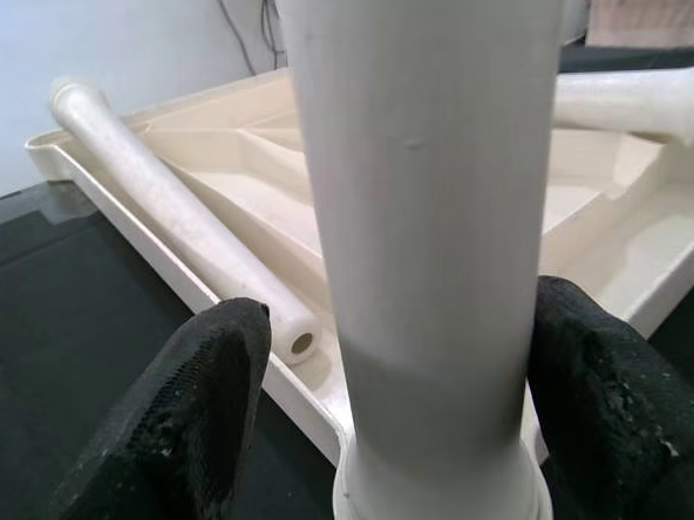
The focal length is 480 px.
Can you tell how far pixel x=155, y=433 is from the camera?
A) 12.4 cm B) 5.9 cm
B)

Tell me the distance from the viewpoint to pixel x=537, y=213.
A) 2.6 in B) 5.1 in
A)

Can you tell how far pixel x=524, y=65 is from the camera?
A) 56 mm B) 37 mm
A)

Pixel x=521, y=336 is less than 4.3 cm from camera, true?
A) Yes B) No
B)

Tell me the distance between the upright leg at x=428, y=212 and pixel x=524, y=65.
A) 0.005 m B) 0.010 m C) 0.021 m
C)

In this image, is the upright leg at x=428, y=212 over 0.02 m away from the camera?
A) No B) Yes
B)

